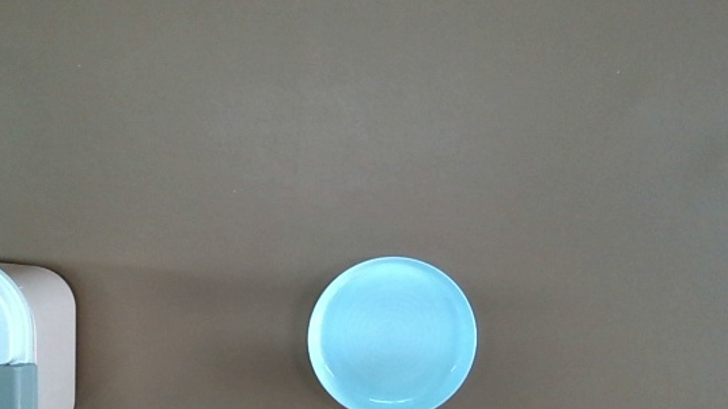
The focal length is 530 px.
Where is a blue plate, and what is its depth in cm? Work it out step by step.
Pixel: (391, 326)
Opposite edges: (308, 338), (476, 338)
Size in pixels = 476 - 308 = 168 px
Real size ~ 18.2 cm
Depth = focal length * real size / size in pixels = 530 * 18.2 / 168 = 57.4 cm
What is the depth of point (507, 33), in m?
0.548
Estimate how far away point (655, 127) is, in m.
0.557
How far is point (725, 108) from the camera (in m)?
0.552
